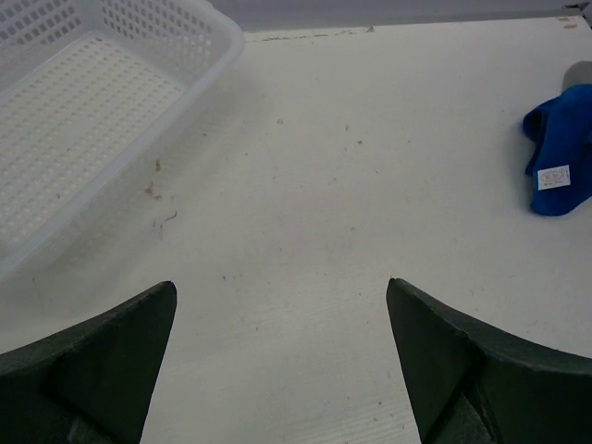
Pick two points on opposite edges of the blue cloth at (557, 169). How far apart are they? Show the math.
Real span: about 15.1 cm
Edge pixels: (557, 97), (557, 215)
Span in the image = 215 - 97 = 118 px
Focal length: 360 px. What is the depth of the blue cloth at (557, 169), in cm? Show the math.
Distance = focal length * real span / span in the image = 360 * 15.1 / 118 = 46.1 cm
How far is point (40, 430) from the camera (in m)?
0.069
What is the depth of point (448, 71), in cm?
55.8
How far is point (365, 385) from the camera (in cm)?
36.6
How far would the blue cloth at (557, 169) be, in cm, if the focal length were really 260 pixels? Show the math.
Distance = focal length * real span / span in the image = 260 * 15.1 / 118 = 33.3 cm
